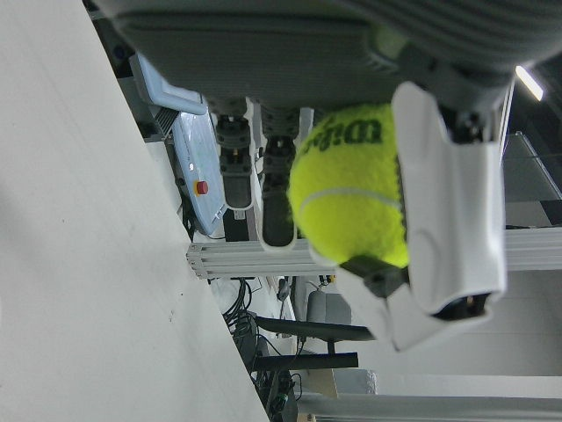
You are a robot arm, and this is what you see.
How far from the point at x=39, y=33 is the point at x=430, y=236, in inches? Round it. 19
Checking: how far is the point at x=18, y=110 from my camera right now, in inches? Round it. 15
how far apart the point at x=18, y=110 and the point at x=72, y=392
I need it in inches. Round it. 12
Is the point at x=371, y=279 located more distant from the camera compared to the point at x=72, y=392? No
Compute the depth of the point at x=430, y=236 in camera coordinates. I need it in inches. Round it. 3
